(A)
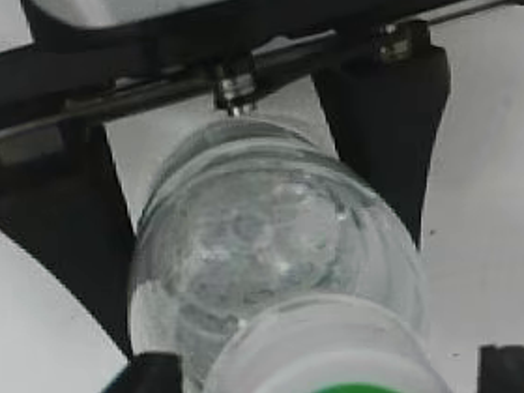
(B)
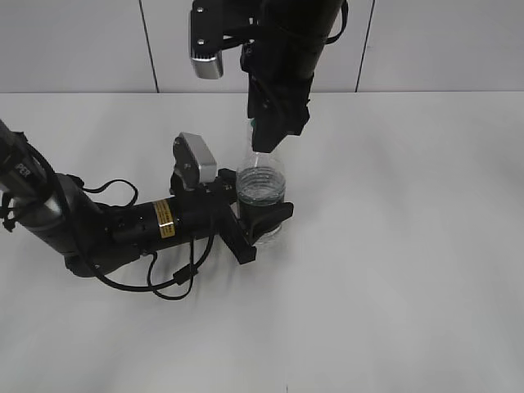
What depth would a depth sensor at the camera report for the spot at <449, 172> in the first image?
In camera coordinates, the spot at <449, 172> in the first image has a depth of 0.280 m.

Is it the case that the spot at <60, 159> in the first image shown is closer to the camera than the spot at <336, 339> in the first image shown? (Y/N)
N

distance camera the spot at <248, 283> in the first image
Relative to the camera, the spot at <248, 283> in the first image sits at a depth of 0.153 m.

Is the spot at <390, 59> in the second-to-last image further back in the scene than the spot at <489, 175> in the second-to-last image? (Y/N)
N

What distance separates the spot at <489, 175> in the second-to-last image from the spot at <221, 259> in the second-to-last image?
The distance separating the spot at <489, 175> in the second-to-last image and the spot at <221, 259> in the second-to-last image is roughly 0.148 m.

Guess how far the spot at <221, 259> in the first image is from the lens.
The spot at <221, 259> in the first image is at a depth of 0.156 m.

